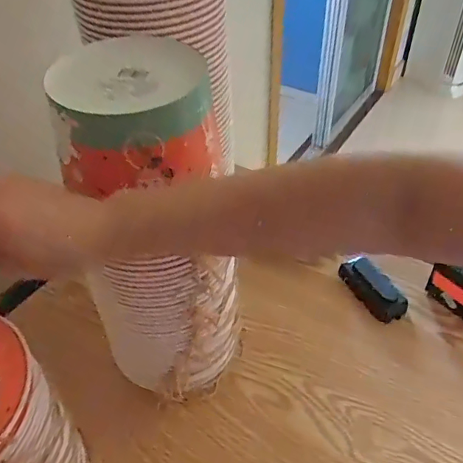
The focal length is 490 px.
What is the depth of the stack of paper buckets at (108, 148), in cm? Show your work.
Opposite edges: (108, 38), (181, 399)
True size ≈ 38.3 cm
Size in the image = √((181 − 108)² + (399 − 38)²) = 368 px
Depth = focal length × true size / size in the image = 490 × 38.3 / 368 = 51.0 cm
